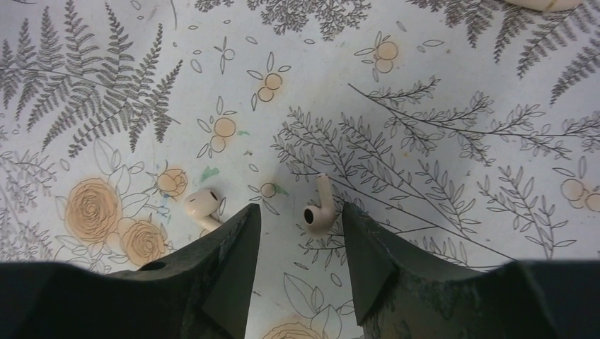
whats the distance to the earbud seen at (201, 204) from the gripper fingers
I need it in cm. 5.2 centimetres
